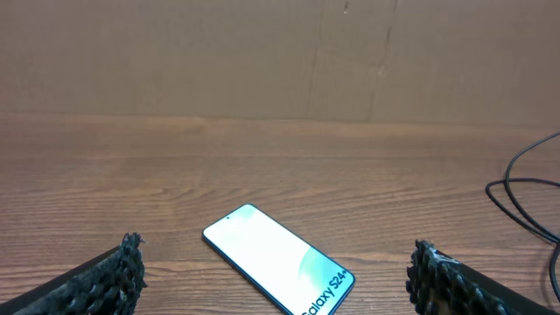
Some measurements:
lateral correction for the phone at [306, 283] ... Right 2.5 centimetres.
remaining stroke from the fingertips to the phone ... 11.9 centimetres.
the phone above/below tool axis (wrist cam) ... Down 15.4 centimetres.
